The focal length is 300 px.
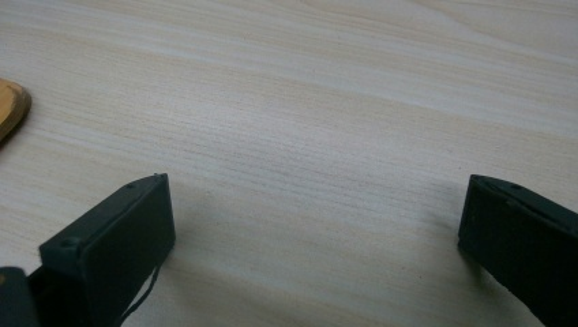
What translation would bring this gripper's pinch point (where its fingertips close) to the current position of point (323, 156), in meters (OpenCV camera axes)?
(0.004, -0.009, -0.001)

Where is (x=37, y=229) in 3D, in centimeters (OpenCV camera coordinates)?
(-8.3, 2.2, 9.8)

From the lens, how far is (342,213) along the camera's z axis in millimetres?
101

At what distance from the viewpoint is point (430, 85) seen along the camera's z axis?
12.8 centimetres

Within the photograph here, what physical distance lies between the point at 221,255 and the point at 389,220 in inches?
2.24

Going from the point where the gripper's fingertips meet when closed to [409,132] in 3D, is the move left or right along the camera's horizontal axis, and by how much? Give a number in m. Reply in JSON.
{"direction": "right", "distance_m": 0.039}

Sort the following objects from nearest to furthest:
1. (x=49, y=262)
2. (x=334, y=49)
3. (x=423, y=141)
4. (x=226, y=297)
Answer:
(x=49, y=262) < (x=226, y=297) < (x=423, y=141) < (x=334, y=49)

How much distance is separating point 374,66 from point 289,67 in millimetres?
38

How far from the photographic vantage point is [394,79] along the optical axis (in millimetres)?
129

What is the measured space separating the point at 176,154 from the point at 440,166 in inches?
3.89

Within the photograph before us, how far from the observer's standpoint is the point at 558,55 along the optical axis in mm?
136

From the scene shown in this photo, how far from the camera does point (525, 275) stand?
0.212 ft

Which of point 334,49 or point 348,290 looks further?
point 334,49

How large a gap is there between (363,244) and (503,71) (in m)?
0.10

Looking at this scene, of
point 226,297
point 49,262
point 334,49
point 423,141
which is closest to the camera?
point 49,262

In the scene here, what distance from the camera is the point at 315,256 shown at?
3.73 inches

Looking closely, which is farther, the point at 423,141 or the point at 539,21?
the point at 539,21

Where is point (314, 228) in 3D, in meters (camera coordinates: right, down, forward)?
(0.009, 0.022, 0.099)

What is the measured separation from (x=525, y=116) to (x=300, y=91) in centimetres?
9.3

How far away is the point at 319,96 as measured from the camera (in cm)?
12.5

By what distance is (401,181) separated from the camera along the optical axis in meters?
0.11

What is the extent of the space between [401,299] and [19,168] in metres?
0.14

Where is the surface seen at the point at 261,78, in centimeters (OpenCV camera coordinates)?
(-1.2, -3.7, 12.9)

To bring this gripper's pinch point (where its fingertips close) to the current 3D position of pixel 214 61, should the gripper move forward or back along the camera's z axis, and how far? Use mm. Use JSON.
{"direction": "forward", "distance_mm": 21}

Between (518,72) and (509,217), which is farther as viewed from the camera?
(518,72)

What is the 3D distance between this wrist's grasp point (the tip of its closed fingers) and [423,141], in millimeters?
46

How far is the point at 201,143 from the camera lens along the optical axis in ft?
0.37
